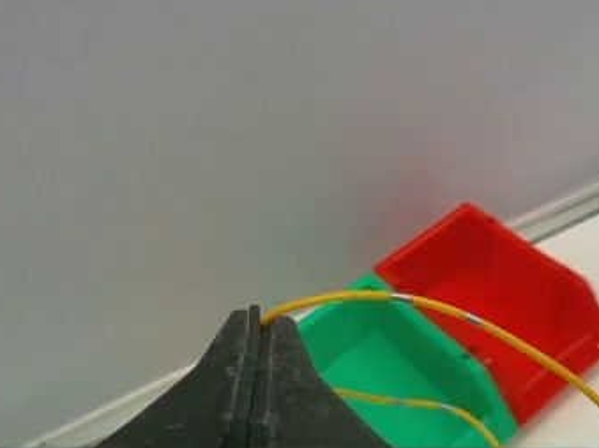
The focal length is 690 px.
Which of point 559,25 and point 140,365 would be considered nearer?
point 559,25

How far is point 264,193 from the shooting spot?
588mm

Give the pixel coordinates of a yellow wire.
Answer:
(591,390)

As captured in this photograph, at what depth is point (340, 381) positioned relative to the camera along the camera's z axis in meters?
0.640

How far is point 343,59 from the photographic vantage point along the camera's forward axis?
1.738 feet

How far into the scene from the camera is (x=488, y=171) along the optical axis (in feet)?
2.238

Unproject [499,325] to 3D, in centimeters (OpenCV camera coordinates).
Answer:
(18.8, 9.6, 65.1)

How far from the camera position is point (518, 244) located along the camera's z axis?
620 mm

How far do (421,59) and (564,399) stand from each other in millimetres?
314

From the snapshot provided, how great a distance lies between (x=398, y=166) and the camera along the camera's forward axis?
62.9 centimetres

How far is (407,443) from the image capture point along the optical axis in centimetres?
58.7

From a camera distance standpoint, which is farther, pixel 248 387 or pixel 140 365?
pixel 140 365

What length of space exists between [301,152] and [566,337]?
288 millimetres

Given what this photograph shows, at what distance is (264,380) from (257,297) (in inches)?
21.66

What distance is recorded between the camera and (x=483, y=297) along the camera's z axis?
2.208ft

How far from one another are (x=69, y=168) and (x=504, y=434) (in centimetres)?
39.4

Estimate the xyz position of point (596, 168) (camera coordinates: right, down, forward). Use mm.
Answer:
(318, -59, 745)

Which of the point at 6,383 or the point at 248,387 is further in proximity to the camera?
the point at 6,383
